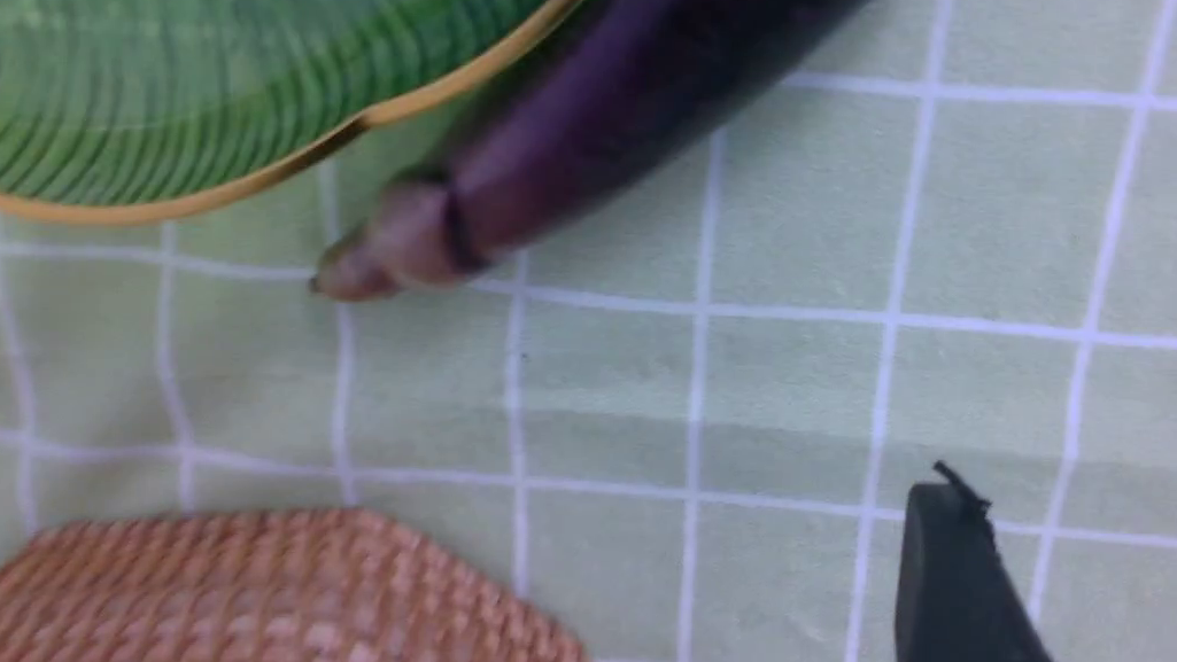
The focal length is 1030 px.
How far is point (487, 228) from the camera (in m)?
0.19
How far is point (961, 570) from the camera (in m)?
0.09
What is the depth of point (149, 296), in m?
0.23
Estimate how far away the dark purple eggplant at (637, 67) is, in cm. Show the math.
Physical span ≈ 2.9 cm
Edges: (586, 9), (699, 136)
Span in pixels = √((699 - 586)² + (136 - 9)²) = 170 px
Depth = focal length · physical span / span in pixels = 1030 · 2.9 / 170 = 17.6 cm
